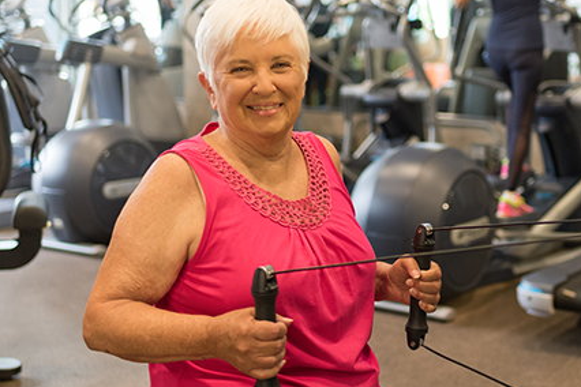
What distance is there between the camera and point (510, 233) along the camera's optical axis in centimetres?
396

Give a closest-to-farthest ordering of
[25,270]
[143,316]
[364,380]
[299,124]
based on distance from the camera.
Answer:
[143,316] < [364,380] < [25,270] < [299,124]

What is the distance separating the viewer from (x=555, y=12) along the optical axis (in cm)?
464

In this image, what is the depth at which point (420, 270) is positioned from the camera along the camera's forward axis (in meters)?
1.24

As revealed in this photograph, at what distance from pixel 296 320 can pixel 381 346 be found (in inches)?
69.8

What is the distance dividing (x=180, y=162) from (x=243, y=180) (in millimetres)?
108

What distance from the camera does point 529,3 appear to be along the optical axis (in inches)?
159

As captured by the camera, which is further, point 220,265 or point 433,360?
point 433,360

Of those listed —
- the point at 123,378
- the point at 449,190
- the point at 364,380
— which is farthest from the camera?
the point at 449,190

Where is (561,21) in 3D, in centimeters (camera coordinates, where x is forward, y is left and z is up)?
(499, -182, 116)

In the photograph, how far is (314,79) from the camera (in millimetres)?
7013

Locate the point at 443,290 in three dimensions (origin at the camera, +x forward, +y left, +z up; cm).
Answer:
(329, -69, -44)

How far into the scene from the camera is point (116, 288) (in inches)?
42.2

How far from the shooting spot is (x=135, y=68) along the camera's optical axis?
5.46 m

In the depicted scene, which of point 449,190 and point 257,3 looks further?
point 449,190

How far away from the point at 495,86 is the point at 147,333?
4542mm

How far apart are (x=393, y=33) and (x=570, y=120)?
1.36 metres

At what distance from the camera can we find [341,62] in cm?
643

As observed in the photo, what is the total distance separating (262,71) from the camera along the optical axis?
1180 mm

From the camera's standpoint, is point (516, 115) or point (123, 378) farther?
point (516, 115)

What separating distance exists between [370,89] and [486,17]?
51.9 inches

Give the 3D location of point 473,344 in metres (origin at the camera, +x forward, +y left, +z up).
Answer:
(2.90, -0.72, -0.59)

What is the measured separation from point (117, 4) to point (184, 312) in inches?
202
